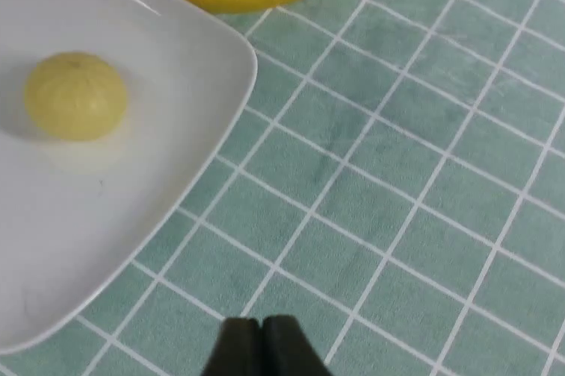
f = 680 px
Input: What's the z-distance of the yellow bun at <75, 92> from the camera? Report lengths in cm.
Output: I'd say 36.1 cm.
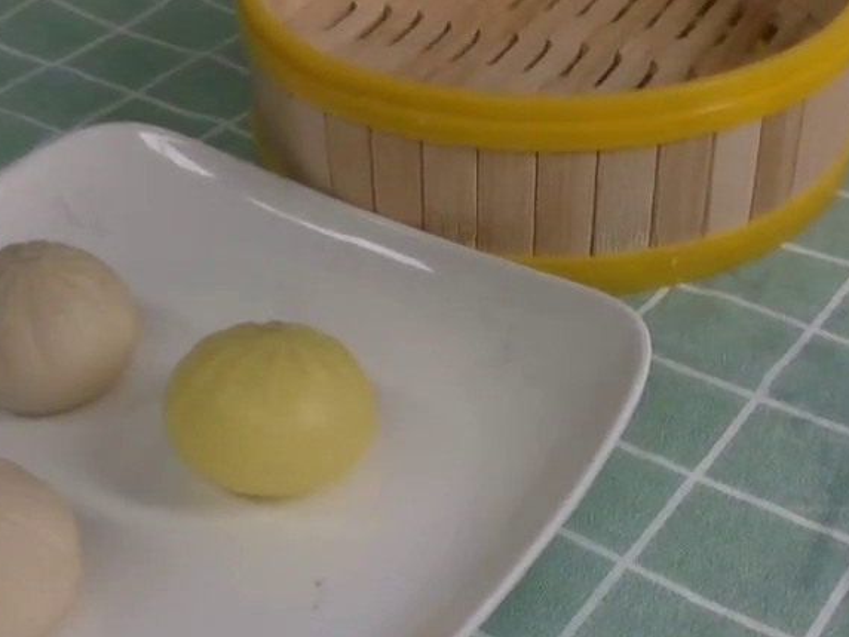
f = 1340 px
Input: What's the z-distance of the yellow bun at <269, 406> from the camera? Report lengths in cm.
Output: I'd say 33.6 cm.
